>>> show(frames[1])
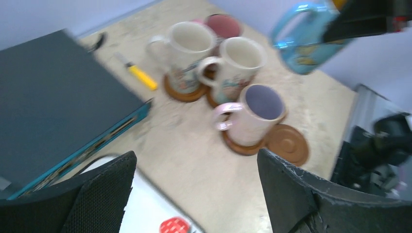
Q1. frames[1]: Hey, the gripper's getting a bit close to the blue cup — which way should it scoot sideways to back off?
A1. Left.

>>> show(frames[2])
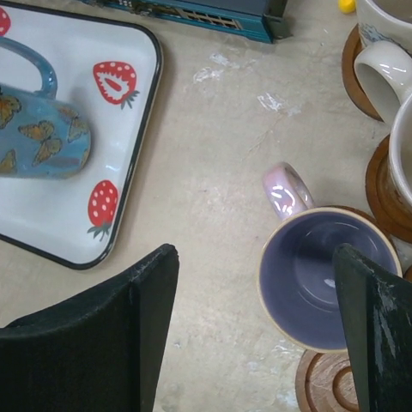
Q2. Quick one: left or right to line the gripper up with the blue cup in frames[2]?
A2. Left.

